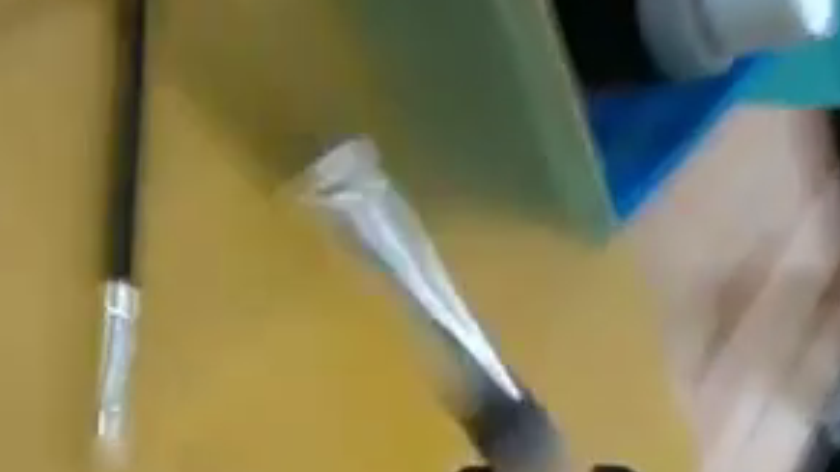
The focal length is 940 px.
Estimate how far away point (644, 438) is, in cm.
23.3
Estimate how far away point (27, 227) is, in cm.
17.5
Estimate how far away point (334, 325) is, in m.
0.232
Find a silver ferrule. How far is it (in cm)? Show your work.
Location: (123, 296)
Edges: (111, 459), (124, 283)
Span in the image = √((124 − 111)² + (459 − 283)²) = 176 px
Actual span ≈ 3.5 cm
Distance from the camera = focal length × actual span / span in the image = 940 × 3.5 / 176 = 18.7 cm
